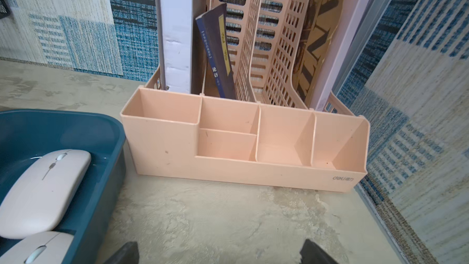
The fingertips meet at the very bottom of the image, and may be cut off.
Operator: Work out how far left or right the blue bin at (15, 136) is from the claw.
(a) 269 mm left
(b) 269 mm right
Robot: (a) 269 mm left
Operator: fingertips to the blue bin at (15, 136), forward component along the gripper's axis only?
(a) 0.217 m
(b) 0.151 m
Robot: (b) 0.151 m
